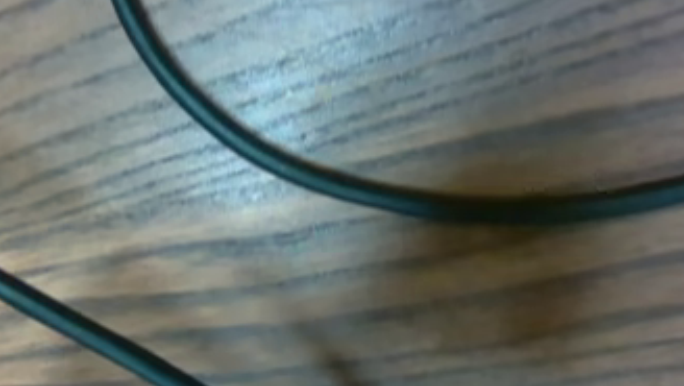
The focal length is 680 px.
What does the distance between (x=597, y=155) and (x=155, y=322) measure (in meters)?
0.087

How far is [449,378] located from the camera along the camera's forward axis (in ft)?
0.434

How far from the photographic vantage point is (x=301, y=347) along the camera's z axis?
13.3 centimetres

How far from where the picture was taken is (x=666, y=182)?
0.127 meters

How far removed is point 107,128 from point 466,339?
8.0 centimetres

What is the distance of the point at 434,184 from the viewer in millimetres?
129

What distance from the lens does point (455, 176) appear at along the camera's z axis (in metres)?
0.129

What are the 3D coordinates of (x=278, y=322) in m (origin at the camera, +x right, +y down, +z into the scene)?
(-0.013, 0.026, 0.133)

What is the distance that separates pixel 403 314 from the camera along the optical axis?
0.432ft

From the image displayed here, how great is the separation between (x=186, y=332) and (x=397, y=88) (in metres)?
0.062

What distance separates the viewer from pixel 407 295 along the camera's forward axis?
0.430 ft

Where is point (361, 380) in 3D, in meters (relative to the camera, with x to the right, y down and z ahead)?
(0.004, 0.037, 0.133)

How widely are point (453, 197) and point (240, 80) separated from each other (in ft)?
0.146

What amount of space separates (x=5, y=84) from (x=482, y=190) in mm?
95

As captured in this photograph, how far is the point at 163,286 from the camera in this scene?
133 mm

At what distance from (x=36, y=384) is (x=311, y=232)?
0.070 meters

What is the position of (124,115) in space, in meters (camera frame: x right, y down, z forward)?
(-0.043, -0.015, 0.130)

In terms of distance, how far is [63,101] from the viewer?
0.130 m
